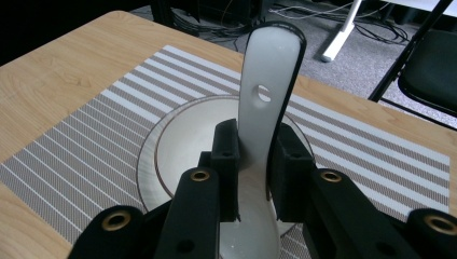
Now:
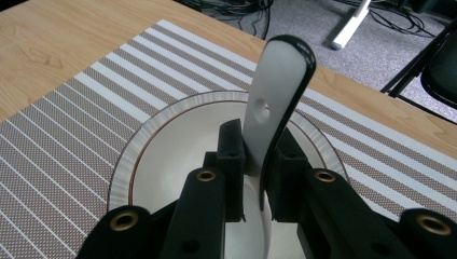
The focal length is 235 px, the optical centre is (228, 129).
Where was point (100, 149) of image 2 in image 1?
[125, 144]
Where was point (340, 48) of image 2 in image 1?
[329, 60]
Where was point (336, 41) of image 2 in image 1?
[326, 54]
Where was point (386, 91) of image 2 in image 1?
[373, 96]
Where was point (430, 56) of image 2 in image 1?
[403, 62]
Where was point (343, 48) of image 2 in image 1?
[332, 60]
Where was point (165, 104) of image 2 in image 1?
[171, 108]
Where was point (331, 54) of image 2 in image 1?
[322, 66]
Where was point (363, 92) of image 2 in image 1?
[330, 92]
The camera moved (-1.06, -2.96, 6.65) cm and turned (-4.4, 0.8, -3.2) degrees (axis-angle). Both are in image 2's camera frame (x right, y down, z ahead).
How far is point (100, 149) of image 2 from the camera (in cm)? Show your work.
Same point in image 1: (125, 144)
Lens distortion: small
Corrected for the turn = (125, 144) rotated by (4.4, -0.8, 3.2) degrees = (121, 120)
Parallax in y = 120 − 149 = -29 px
Pixels from centre = 120 − 129 = -9 px
Depth = (focal length × move down − pixels from centre × move ahead) / parallax = (235 × (-2.96) − (-9) × 6.65) / (-29) = (-695.6 − (-59.85)) / (-29) = -635.75 / (-29) = 21.9 cm
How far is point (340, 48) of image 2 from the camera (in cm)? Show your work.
Same point in image 1: (329, 60)
Lens distortion: small
Corrected for the turn = (329, 60) rotated by (4.4, -0.8, 3.2) degrees = (332, 46)
Parallax in x = 332 − 340 = -8 px, too small to triangulate
Depth by eye ≈ 131.7 cm
